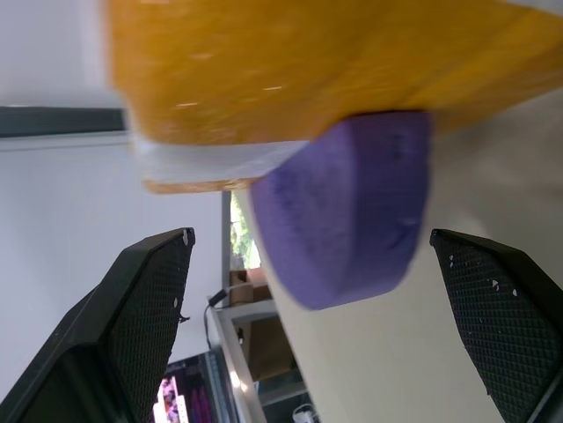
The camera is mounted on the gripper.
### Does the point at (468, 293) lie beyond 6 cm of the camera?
yep

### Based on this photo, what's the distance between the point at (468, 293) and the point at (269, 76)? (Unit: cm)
about 6.9 cm

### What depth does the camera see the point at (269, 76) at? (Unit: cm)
about 6.0 cm

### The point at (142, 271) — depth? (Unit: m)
about 0.069 m

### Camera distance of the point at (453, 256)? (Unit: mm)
about 90 mm

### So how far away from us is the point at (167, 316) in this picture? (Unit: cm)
about 8.1 cm

